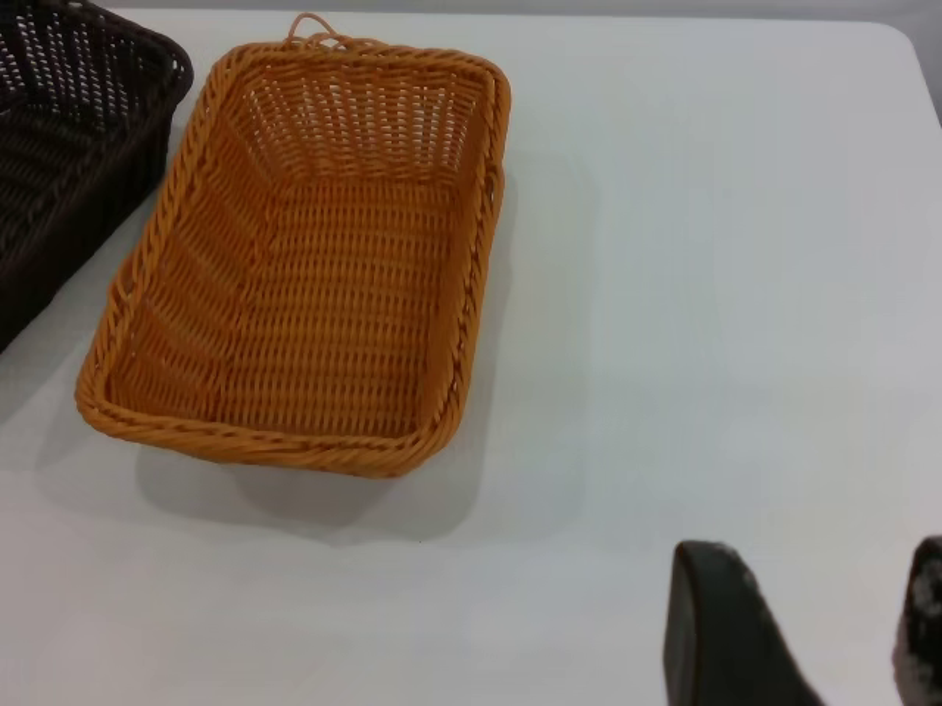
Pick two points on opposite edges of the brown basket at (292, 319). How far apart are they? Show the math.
Physical size ≈ 19.5 cm
Edge pixels: (157, 210), (482, 294)
Apparent size = √((482 - 157)² + (294 - 210)²) = 336 px
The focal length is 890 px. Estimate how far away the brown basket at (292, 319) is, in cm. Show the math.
Depth = focal length × physical size / apparent size = 890 × 19.5 / 336 = 51.7 cm
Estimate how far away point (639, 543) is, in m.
0.49
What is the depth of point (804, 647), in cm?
45.9
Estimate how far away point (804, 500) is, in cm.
50.5
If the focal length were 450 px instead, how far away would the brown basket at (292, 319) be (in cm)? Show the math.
Depth = focal length × physical size / apparent size = 450 × 19.5 / 336 = 26.1 cm
